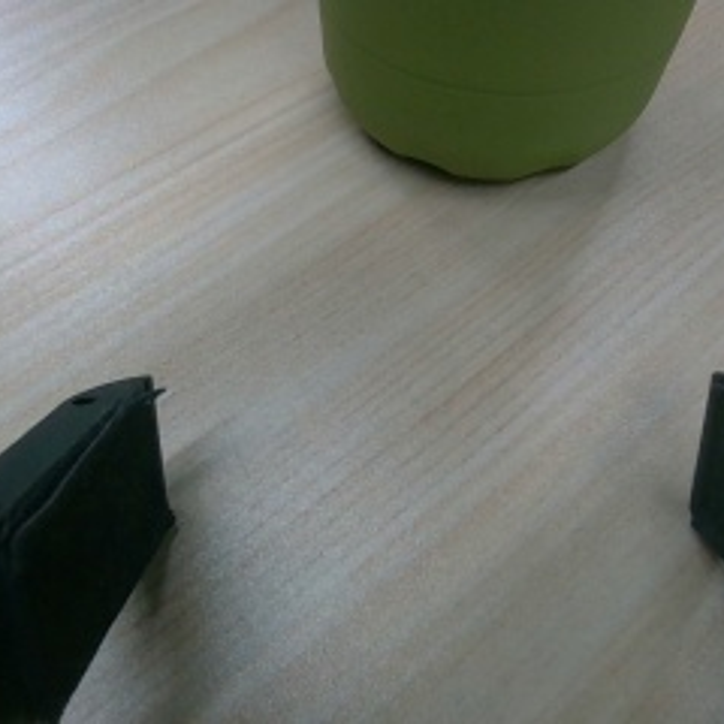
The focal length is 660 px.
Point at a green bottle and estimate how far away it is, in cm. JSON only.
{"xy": [496, 85], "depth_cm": 11.1}
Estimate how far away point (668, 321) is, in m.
0.120
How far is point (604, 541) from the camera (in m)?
0.100
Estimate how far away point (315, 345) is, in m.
0.116
